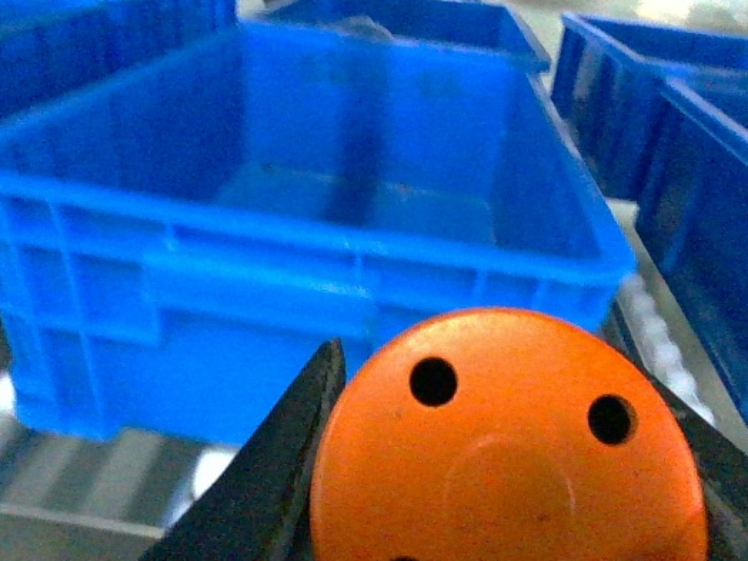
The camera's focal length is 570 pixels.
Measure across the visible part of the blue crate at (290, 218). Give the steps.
Actual size ≈ 37.4 cm
Endpoints: (0, 311), (563, 131)
Size in the image = √((563 − 0)² + (311 − 131)²) = 591 px
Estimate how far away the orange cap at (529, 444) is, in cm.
6.7
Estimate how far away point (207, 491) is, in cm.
6.7
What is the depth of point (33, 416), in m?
0.33
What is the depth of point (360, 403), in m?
0.07
